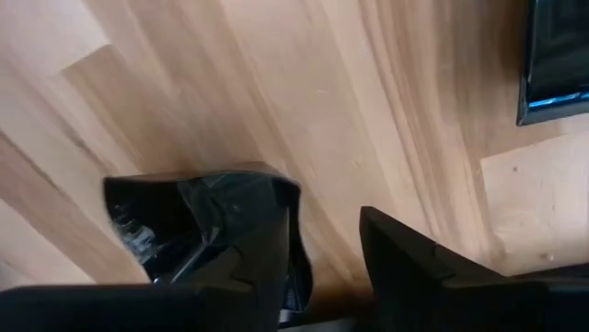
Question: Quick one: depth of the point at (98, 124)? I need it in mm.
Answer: Approximately 150 mm.

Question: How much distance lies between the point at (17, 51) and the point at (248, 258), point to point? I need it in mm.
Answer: That's roughly 152 mm.

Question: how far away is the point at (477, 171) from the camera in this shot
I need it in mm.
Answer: 146 mm from the camera.

